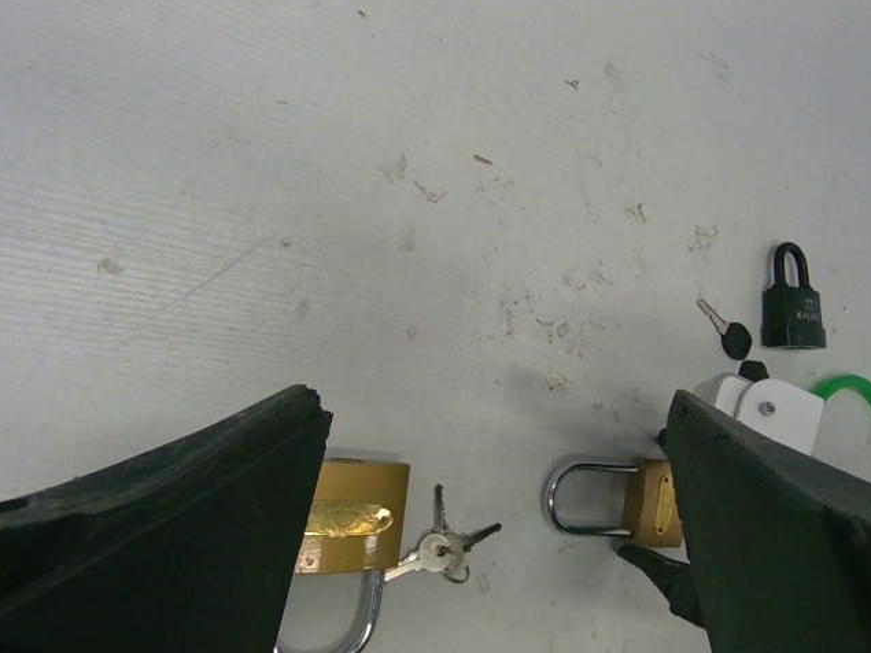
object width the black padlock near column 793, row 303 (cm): 4.7
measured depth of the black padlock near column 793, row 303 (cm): 46.7
